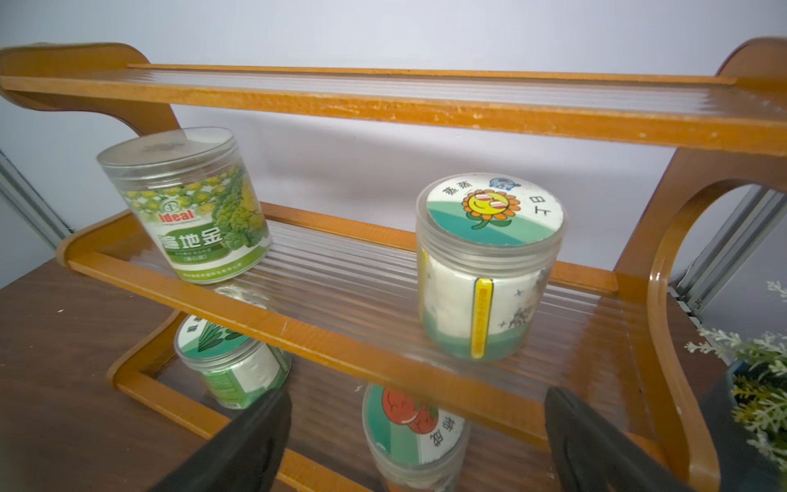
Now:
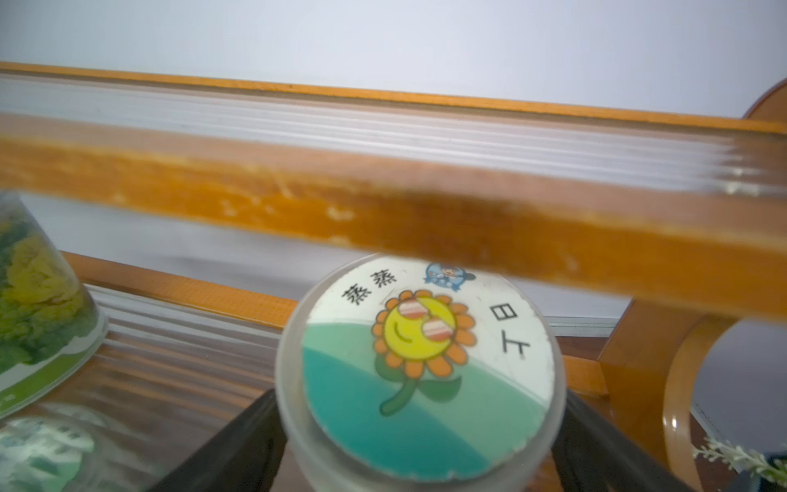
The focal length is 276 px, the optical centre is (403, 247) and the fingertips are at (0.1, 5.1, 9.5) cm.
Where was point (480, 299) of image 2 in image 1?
[523, 194]
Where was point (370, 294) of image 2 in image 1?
[458, 191]
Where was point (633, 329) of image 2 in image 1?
[638, 238]
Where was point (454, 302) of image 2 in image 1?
[507, 194]
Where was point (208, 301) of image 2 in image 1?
[328, 226]
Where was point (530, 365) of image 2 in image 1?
[549, 218]
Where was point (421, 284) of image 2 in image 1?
[487, 187]
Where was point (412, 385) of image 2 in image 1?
[486, 221]
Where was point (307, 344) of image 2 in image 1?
[429, 207]
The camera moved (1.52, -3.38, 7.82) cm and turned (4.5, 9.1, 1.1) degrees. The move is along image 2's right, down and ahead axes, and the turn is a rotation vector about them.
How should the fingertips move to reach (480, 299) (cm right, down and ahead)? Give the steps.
Same point in image 1: (523, 194)
Lens distortion: small, but non-square pixels can throw off triangulation
Depth ≈ 9.3 cm
Right of the camera = (x - centre x) * depth / focal length = (480 - 403) * 9.3 / 276 = 2.6 cm
Down from the camera = (y - centre y) * depth / focal length = (299 - 247) * 9.3 / 276 = 1.8 cm
From the fingertips = (right, down, depth) - fingertips = (2.6, 1.8, 9.3) - (0.1, 5.1, 9.5) = (2.5, -3.3, -0.2) cm
If I closed now, would that point be between the fingertips? no
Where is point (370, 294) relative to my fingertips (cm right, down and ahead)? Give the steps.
Same point in image 1: (458, 191)
Lens distortion: small, but non-square pixels can throw off triangulation
Depth ≈ 9.2 cm
Right of the camera ≈ -1.1 cm
Down from the camera ≈ 1.4 cm
From the fingertips = (right, down, depth) - fingertips = (-1.1, 1.4, 9.2) - (0.1, 5.1, 9.5) = (-1.2, -3.7, -0.3) cm
If I closed now, would that point be between the fingertips? no
